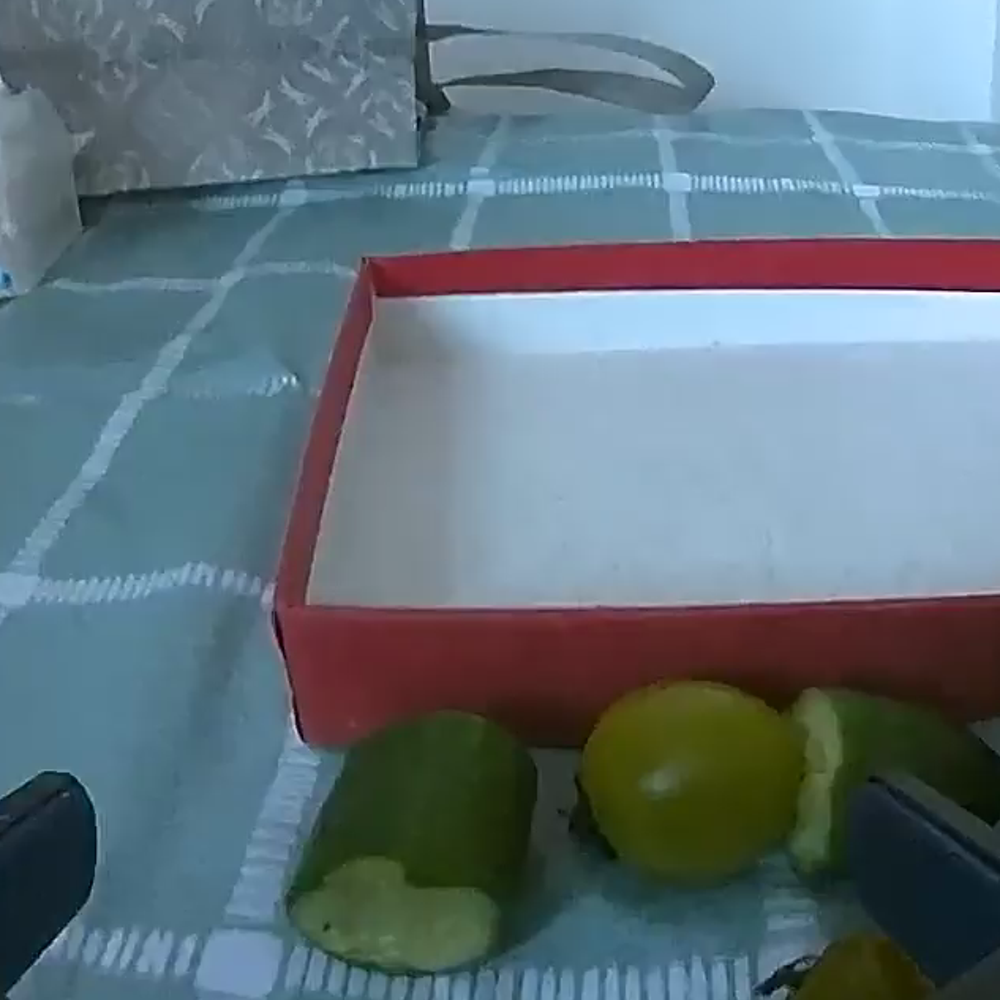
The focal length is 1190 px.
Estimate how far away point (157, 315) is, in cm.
42.7
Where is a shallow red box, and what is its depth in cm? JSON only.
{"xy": [763, 465], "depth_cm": 30.7}
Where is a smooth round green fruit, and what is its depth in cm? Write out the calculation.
Position in the image: (692, 771)
Opposite edges: (582, 781), (800, 781)
Size in pixels = 800 − 582 = 218 px
Actual size ≈ 3.6 cm
Depth = focal length × actual size ÷ size in pixels = 1190 × 3.6 ÷ 218 = 19.7 cm
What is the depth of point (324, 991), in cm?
17.6
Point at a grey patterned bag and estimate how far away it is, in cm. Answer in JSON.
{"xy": [191, 57], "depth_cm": 53.4}
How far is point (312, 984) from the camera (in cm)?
17.7
